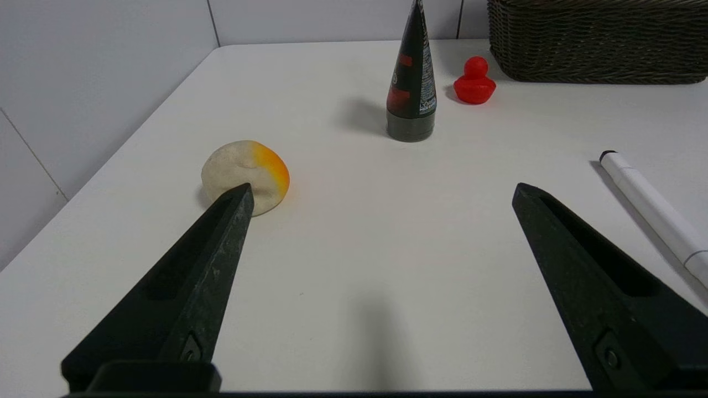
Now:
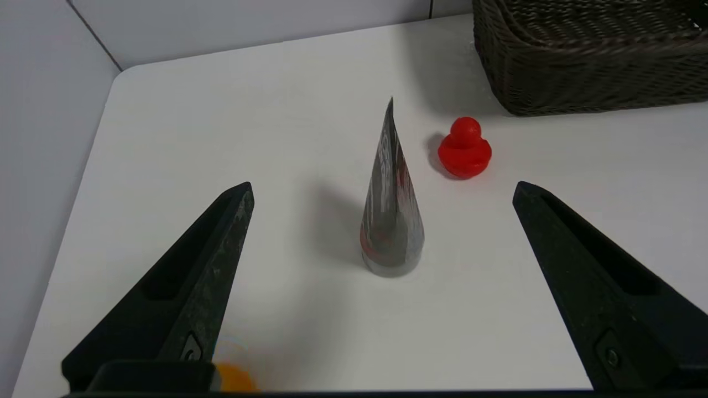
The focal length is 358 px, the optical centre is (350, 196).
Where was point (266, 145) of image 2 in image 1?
[320, 82]
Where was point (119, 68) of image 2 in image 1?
[218, 44]
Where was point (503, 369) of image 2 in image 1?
[492, 200]
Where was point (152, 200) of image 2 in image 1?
[227, 99]
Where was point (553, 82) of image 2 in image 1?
[545, 39]
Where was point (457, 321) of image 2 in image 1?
[456, 173]
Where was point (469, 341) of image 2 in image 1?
[465, 183]
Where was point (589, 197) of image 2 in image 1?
[575, 125]
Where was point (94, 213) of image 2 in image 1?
[182, 100]
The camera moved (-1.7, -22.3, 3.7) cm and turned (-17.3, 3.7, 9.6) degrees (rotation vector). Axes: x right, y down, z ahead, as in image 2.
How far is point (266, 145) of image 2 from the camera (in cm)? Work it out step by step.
In image 1: (320, 82)
Lens distortion: small
Corrected for the turn = (320, 82) rotated by (17.3, -3.7, -9.6) degrees = (258, -45)
Disparity in y = -45 - 145 = -190 px
Pixels from centre = -45 - 196 = -241 px
Depth = (focal length × move down - pixels from centre × move ahead) / disparity = (358 × (-22.3) - (-241) × 3.7) / (-190) = (-7983.4 - (-891.7)) / (-190) = -7091.7 / (-190) = 37.3 cm
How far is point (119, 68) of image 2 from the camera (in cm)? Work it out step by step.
In image 1: (218, 44)
Lens distortion: small
Corrected for the turn = (218, 44) rotated by (17.3, -3.7, -9.6) degrees = (122, -80)
Disparity in y = -80 - 68 = -148 px
Pixels from centre = -80 - 196 = -276 px
Depth = (focal length × move down - pixels from centre × move ahead) / disparity = (358 × (-22.3) - (-276) × 3.7) / (-148) = (-7983.4 - (-1021.2)) / (-148) = -6962.2 / (-148) = 47.0 cm
